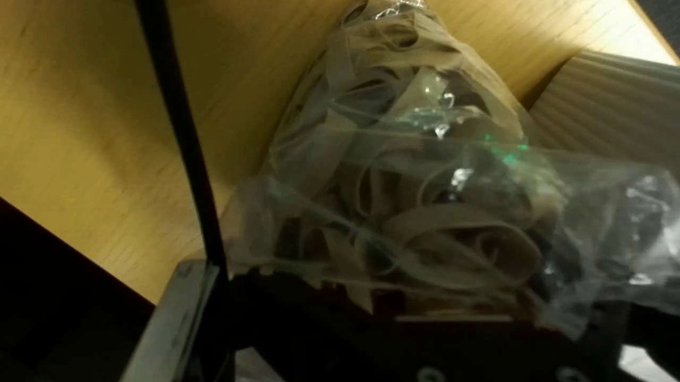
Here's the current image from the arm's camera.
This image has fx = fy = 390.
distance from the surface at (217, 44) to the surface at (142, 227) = 19.1 cm.
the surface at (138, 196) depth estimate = 35.5 cm.
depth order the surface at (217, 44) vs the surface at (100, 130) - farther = The surface at (100, 130).
